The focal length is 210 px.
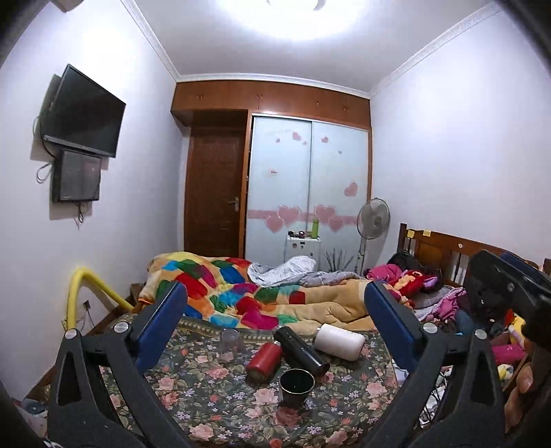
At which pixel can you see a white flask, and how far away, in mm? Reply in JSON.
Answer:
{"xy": [339, 342], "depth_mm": 499}

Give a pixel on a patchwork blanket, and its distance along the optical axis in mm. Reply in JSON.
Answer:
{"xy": [240, 296], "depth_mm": 1035}

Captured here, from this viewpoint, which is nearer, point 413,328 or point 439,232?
point 413,328

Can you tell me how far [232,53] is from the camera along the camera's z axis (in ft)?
5.67

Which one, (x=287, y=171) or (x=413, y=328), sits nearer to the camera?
(x=413, y=328)

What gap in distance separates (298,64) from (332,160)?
1.25m

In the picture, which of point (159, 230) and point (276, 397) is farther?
point (159, 230)

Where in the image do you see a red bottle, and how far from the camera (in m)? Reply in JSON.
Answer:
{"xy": [264, 357], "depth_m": 0.452}

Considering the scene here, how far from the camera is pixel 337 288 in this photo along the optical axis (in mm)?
987

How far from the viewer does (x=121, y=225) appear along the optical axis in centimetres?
148.9

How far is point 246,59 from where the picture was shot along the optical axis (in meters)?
1.86

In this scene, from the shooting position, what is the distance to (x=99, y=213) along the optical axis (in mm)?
1159

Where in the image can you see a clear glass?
(229, 343)

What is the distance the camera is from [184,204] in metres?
2.97

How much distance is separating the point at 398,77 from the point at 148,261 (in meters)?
3.49

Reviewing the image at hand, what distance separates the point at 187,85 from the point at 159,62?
0.66 meters

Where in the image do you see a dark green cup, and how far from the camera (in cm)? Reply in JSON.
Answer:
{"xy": [297, 383], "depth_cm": 37.0}

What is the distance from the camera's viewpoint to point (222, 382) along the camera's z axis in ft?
1.33

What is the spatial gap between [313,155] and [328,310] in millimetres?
1980

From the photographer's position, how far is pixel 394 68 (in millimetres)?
1592

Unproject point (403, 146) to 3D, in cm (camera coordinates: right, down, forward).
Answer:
(129.3, -77.5, 178.6)

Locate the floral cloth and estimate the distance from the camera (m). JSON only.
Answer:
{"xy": [206, 396], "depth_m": 0.351}

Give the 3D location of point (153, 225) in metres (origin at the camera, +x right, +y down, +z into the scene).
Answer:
(-1.428, 0.042, 2.170)
